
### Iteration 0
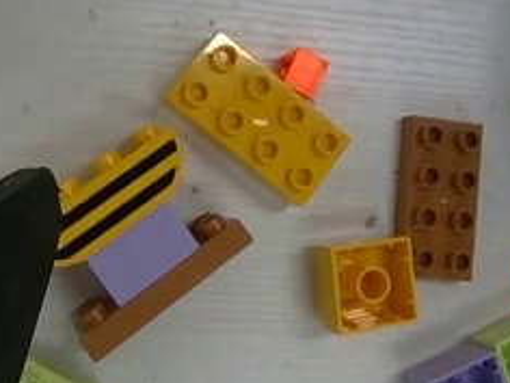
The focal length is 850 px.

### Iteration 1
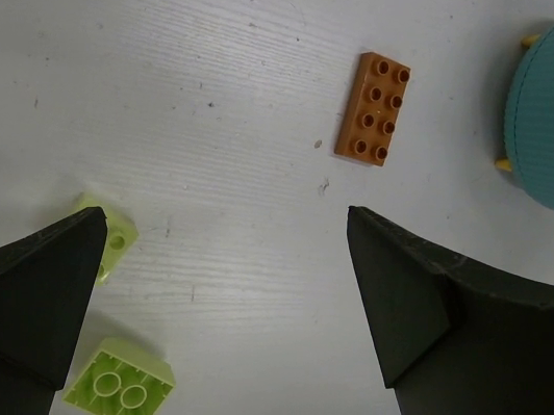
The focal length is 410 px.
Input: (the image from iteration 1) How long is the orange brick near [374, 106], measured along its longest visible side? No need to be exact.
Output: I'd say 63 millimetres.
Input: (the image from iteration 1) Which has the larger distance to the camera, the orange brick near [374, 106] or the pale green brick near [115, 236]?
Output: The orange brick lies farther out.
